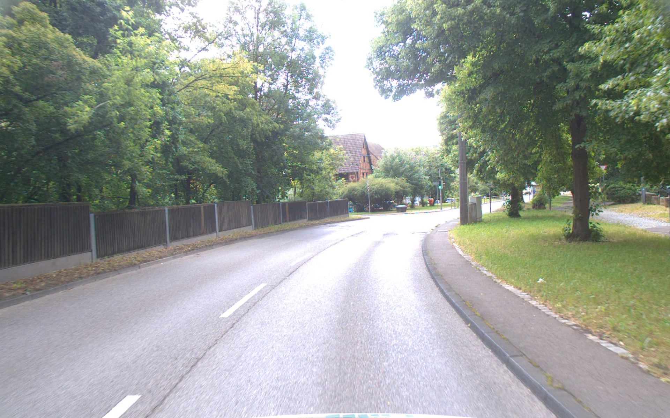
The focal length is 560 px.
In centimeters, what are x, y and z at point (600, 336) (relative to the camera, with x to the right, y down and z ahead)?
(272, 131, 590)

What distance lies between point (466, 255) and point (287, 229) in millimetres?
13286

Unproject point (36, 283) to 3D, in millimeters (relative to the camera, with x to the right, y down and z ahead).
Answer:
(-5045, 1225, 9344)

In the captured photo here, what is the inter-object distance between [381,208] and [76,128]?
54512mm

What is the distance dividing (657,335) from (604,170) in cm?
1393

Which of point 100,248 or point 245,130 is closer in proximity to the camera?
point 100,248

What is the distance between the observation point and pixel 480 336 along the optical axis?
6593 mm

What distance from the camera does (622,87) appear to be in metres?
9.50

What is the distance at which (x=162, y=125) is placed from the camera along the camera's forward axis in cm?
1417

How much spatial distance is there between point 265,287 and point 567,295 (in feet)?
16.7

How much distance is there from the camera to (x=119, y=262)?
40.6 ft

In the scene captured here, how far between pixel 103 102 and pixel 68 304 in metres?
4.29

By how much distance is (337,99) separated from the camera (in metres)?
30.9

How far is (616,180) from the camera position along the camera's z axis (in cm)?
1193

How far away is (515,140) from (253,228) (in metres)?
11.3

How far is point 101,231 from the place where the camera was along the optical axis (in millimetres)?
12071

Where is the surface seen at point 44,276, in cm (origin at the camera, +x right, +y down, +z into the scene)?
(-515, 117, 980)

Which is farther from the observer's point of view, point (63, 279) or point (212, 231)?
point (212, 231)

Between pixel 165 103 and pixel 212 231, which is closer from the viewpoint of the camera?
pixel 165 103

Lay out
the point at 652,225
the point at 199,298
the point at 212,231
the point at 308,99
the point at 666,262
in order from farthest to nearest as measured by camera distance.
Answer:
the point at 308,99
the point at 652,225
the point at 212,231
the point at 666,262
the point at 199,298

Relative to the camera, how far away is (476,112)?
54.4 ft

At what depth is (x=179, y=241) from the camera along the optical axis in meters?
16.5

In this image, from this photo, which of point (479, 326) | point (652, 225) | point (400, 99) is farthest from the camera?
point (652, 225)
